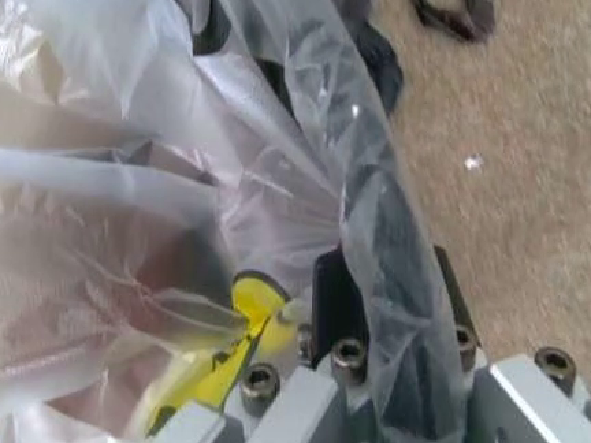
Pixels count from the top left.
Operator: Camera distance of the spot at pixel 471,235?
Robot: 0.31 metres
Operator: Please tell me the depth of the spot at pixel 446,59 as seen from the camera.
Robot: 0.32 metres
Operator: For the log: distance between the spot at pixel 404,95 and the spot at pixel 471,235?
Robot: 0.09 metres
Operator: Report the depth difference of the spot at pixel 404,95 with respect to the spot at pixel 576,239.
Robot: 0.04 metres
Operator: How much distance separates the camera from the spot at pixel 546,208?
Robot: 0.29 metres
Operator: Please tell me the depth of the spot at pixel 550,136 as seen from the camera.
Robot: 0.29 metres
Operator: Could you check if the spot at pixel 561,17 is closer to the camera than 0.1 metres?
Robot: nope
